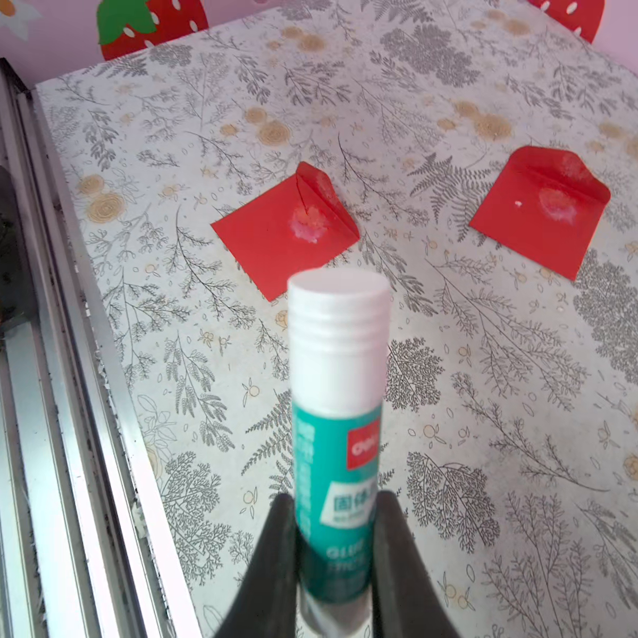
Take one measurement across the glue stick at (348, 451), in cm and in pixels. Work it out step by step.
True span ≈ 1.7 cm
Endpoints: (294, 451), (378, 451)
Span in the image = 378 − 294 = 84 px
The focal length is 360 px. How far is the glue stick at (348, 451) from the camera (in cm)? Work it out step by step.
Depth = focal length × true span ÷ span in the image = 360 × 1.7 ÷ 84 = 7.3 cm
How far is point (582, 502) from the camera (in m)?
0.246
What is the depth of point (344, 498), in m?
0.073
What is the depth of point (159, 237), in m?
0.348
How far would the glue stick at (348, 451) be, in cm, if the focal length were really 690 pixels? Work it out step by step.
Depth = focal length × true span ÷ span in the image = 690 × 1.7 ÷ 84 = 14.0 cm
